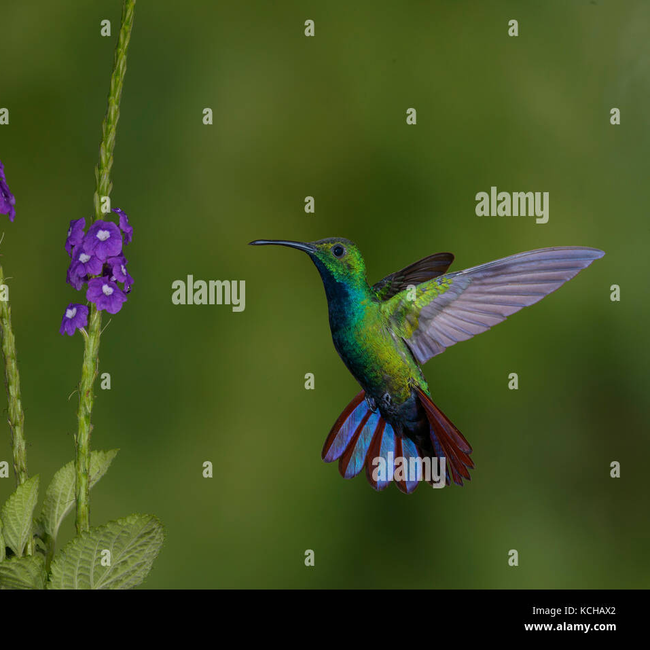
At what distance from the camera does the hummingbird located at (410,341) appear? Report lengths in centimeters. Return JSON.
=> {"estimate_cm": 49}
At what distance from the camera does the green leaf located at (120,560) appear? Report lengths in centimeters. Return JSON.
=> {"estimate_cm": 41}
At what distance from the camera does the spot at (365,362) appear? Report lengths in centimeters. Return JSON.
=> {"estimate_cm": 48}
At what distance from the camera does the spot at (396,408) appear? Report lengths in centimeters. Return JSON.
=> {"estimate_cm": 48}
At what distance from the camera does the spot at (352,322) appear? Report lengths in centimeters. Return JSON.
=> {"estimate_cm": 48}
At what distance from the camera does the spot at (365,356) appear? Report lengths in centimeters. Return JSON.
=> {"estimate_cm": 48}
